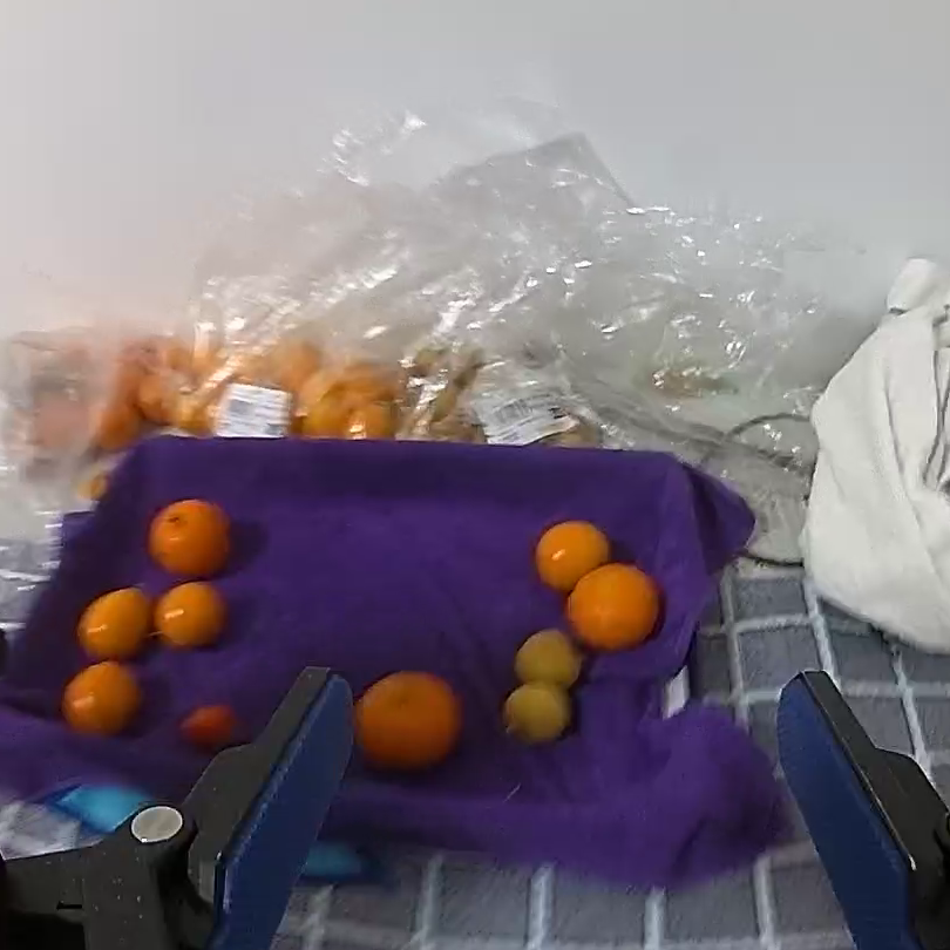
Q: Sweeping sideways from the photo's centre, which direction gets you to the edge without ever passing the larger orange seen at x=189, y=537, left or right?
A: right
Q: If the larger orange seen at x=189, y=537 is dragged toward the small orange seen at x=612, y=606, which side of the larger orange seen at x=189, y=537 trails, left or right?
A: left
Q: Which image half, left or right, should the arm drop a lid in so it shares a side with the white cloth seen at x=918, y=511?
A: right
